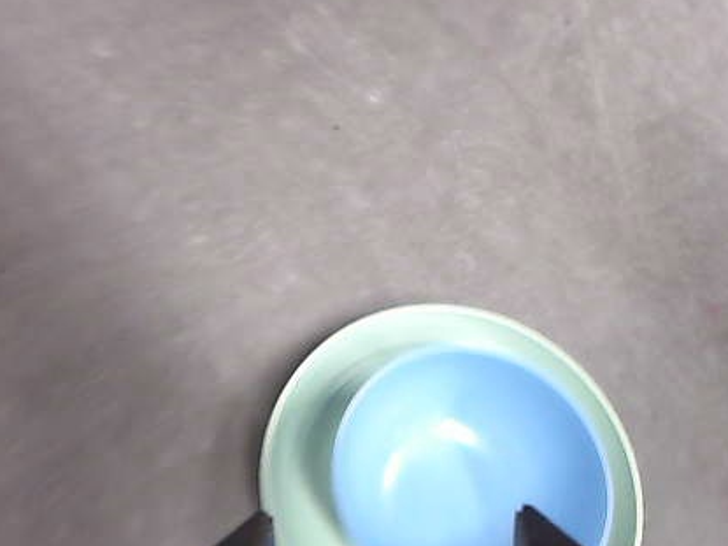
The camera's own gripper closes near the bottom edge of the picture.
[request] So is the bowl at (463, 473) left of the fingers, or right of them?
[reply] Right.
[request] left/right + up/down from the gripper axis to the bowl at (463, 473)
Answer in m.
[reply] Right: 0.035m, then down: 0.147m.
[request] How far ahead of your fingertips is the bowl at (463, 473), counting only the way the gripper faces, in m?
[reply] 0.275m.
